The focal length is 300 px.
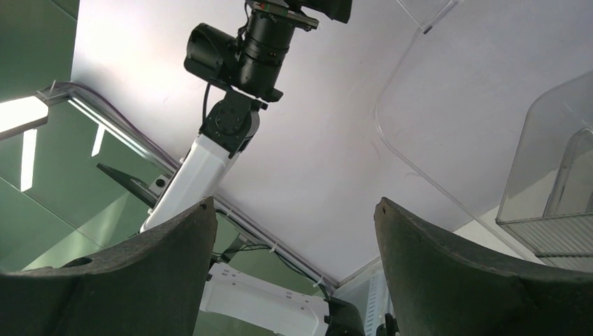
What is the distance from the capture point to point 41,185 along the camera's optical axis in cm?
121.4

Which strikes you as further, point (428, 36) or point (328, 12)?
point (428, 36)

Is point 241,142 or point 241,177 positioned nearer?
point 241,142

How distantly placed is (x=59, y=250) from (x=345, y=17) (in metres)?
1.638

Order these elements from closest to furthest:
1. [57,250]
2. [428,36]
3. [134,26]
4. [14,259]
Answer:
[428,36] < [134,26] < [57,250] < [14,259]

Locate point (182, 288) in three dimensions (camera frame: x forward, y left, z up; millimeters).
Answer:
(102, 40, -41)

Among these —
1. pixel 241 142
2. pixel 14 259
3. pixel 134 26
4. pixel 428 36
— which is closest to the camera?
pixel 241 142

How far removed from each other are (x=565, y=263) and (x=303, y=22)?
0.341 m

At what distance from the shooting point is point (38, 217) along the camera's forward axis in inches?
51.95

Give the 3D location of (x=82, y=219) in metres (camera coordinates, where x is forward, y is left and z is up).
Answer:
(1.230, 0.891, -0.211)

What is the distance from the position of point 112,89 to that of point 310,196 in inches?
22.76

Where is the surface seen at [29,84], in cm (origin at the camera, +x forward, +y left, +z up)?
(110.8, 100.1, 31.1)

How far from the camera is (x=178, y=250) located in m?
0.099

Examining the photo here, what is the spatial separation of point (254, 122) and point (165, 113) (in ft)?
1.429

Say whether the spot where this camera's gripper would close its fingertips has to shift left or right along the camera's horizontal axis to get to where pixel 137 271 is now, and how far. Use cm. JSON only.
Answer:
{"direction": "left", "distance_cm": 3.8}

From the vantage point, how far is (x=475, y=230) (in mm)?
543

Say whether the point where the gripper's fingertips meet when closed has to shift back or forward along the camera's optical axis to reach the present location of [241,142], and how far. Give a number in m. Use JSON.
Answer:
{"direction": "forward", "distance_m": 0.264}

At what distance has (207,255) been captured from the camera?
0.131 meters

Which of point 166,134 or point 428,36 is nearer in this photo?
point 428,36

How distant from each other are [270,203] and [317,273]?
24.8cm

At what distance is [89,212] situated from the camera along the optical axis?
1.196m

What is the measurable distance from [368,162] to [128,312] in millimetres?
617

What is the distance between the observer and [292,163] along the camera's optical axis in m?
0.713

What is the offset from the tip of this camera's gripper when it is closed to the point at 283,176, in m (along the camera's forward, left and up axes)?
(0.589, 0.036, -0.002)

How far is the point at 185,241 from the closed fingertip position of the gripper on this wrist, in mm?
59

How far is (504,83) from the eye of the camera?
503mm

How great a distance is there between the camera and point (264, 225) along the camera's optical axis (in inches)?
32.86
